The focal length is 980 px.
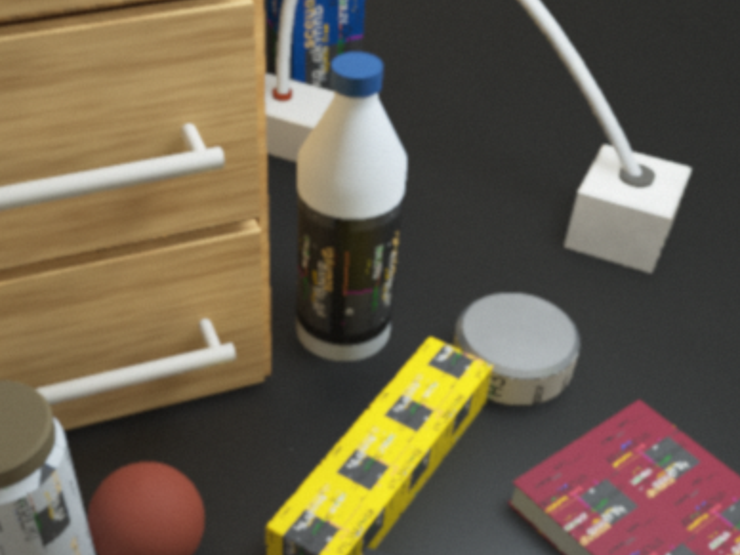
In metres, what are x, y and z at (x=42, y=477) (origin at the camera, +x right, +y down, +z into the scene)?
(-0.153, 0.093, 0.442)

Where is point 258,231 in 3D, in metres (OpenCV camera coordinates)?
(-0.067, -0.026, 0.589)

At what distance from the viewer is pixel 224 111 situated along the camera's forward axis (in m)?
0.530

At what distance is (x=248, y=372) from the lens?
66.2cm

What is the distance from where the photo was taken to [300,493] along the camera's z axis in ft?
1.848

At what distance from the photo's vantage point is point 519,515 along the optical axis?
60.8cm

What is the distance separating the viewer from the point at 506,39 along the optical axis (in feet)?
3.550

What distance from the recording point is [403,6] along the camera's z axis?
1128 mm

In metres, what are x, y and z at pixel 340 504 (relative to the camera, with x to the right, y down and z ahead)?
(-0.017, 0.132, 0.559)

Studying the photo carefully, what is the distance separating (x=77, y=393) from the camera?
0.565m

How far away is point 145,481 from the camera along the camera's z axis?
0.528 metres

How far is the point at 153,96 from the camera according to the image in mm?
508
